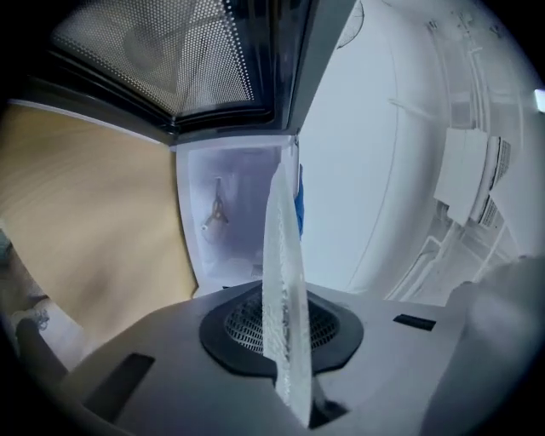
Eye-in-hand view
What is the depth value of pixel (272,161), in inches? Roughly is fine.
17 in

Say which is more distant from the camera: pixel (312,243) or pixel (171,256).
pixel (312,243)

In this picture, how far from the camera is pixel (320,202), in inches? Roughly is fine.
46 in

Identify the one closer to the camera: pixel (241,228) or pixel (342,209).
pixel (241,228)

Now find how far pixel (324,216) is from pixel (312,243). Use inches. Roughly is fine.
13 in

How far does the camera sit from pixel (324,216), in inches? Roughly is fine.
48 in

